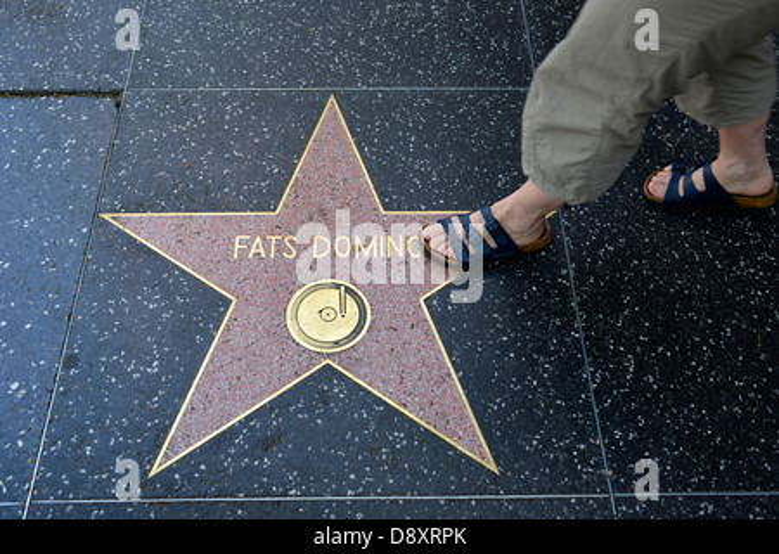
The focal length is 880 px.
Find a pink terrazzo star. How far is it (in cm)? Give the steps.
Position in the image: (274, 283)
Endpoints: (104, 217), (495, 470)
Apparent span = √((495 - 104)² + (470 - 217)²) = 466 px
Real span ≈ 85.1 cm
Distance = focal length · real span / apparent span = 880 · 85.1 / 466 = 160.7 cm
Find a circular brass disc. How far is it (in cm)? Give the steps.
Position in the image: (328, 315)
Endpoints: (288, 319), (369, 312)
Apparent span = √((369 - 288)² + (319 - 312)²) = 81 px
Real span ≈ 14.8 cm
Distance = focal length · real span / apparent span = 880 · 14.8 / 81 = 160.8 cm
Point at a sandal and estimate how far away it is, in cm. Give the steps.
Position in the image: (485, 248)
Endpoints: (423, 243), (551, 238)
Apparent span = √((551 - 423)² + (243 - 238)²) = 128 px
Real span ≈ 23.9 cm
Distance = focal length · real span / apparent span = 880 · 23.9 / 128 = 164.3 cm
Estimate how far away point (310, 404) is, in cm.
152.6
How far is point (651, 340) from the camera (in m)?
1.594
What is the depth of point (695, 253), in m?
1.688
